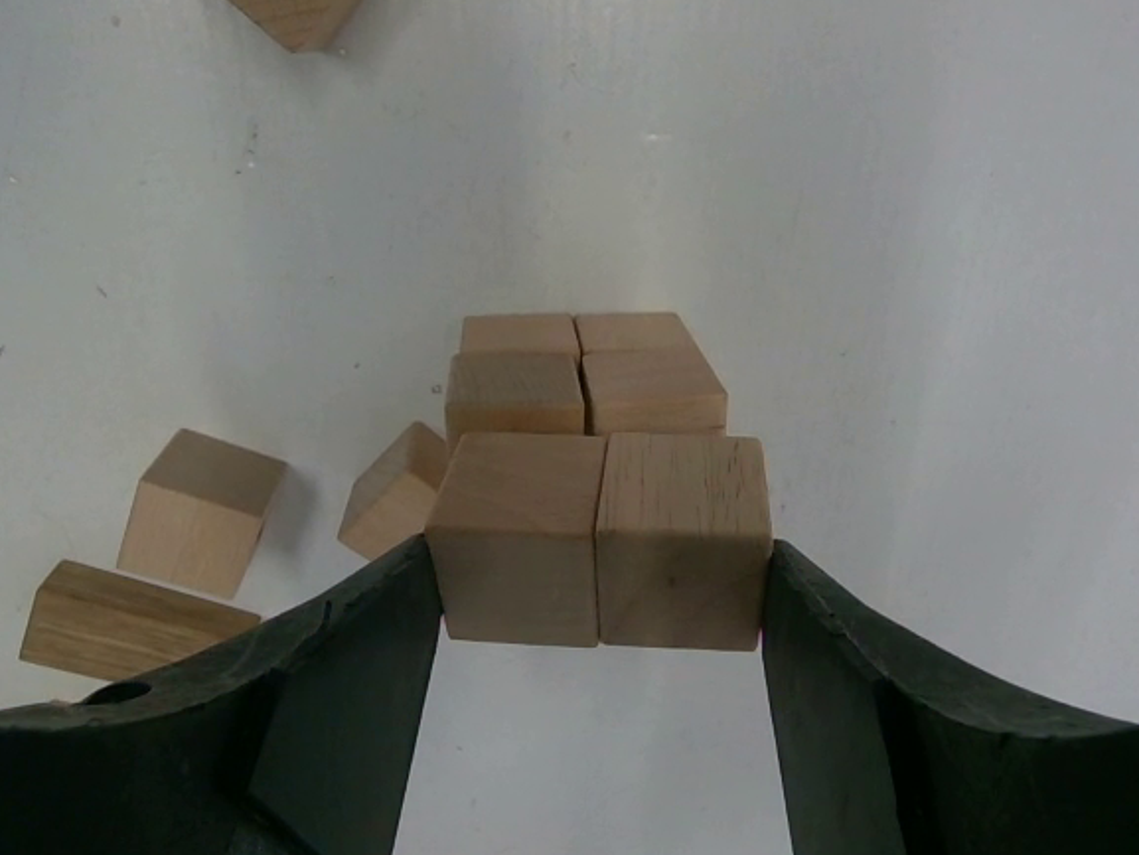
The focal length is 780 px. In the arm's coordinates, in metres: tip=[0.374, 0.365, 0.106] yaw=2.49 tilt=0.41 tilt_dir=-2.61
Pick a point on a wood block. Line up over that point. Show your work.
Wood block: at (518, 502)
Where the gripper would land: (600, 550)
Gap right in the picture: about -0.015 m
Gap up in the picture: about 0.014 m
Picture right, in the arm's axes = (cos(yaw), sin(yaw)) = (cos(2.49), sin(2.49)) = (-0.795, 0.606)
Picture up, in the arm's axes = (-sin(yaw), cos(yaw)) = (-0.606, -0.795)
Move = gap right * picture right + gap up * picture up = -0.015 * (-0.795, 0.606) + 0.014 * (-0.606, -0.795) = (0.003, -0.020) m
Goal = tip + move = (0.374, 0.365) + (0.003, -0.020) = (0.377, 0.345) m
Length of the move = sqrt(0.003^2 + (-0.020)^2) = 0.02022 m
Lined up before moving (within 0.02 m)? 0.02022 >= 0.02, so no
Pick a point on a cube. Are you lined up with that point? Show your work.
Cube: at (206, 496)
Where the gripper would land: (600, 550)
Gap right in the picture: about -0.096 m
Gap up in the picture: about -0.018 m (measured in the arm's xy plane; from this camera angle, the point appears above the landing spot)
Picture right, in the arm's axes = (cos(yaw), sin(yaw)) = (cos(2.49), sin(2.49)) = (-0.795, 0.606)
Picture up, in the arm's axes = (-sin(yaw), cos(yaw)) = (-0.606, -0.795)
Move = gap right * picture right + gap up * picture up = -0.096 * (-0.795, 0.606) + (-0.018) * (-0.606, -0.795) = (0.087, -0.044) m
Goal = tip + move = (0.374, 0.365) + (0.087, -0.044) = (0.461, 0.321) m
Length of the move = sqrt(0.087^2 + (-0.044)^2) = 0.097 m
Lined up (within 0.02 m)? 0.097 >= 0.02, so no
